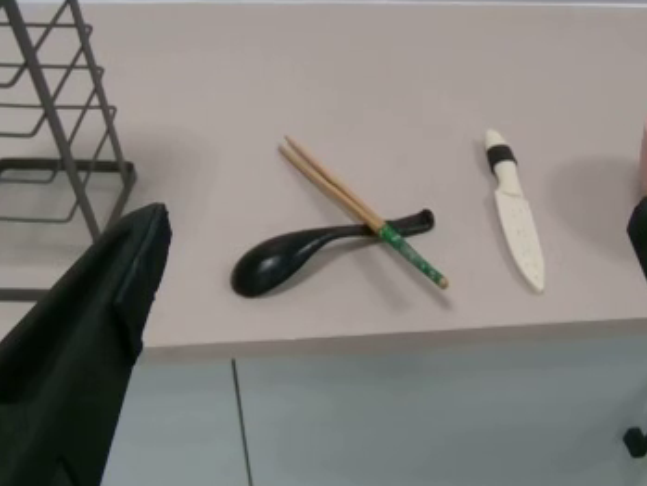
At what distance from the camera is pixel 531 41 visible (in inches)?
30.05

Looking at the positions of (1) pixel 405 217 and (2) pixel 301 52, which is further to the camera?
(2) pixel 301 52

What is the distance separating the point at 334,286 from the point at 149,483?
9.98 inches

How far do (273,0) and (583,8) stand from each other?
1.467 feet

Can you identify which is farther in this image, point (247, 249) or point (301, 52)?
point (301, 52)

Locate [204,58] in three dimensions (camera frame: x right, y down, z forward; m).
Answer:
(-0.133, -0.209, 0.700)

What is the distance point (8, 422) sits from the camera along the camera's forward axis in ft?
0.25

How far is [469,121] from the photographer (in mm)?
598

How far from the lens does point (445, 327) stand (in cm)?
39.2

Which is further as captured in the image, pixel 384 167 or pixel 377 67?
pixel 377 67

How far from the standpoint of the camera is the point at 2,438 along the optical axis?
74 mm

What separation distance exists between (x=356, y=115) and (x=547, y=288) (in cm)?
27.3

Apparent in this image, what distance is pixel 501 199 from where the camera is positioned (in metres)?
0.48

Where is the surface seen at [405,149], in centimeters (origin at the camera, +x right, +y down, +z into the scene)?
(7.6, -8.6, 55.7)

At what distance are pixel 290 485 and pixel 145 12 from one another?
616 millimetres

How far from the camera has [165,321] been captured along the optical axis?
1.305 feet

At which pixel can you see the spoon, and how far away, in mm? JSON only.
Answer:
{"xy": [269, 264], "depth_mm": 409}

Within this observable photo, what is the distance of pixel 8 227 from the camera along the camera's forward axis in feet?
1.53
